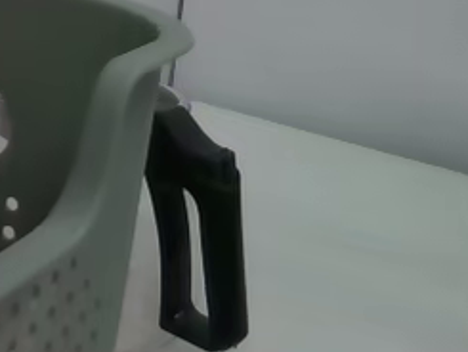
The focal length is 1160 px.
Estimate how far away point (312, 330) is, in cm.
61.5
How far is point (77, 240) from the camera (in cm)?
28.0
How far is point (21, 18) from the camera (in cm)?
36.9
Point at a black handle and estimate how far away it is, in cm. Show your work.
Position in the image: (186, 161)
Opposite edges: (189, 113), (202, 349)
Size in the image = √((202 − 189)² + (349 − 113)²) = 236 px
True size ≈ 10.8 cm
Depth = focal length × true size / size in the image = 1160 × 10.8 / 236 = 53.1 cm
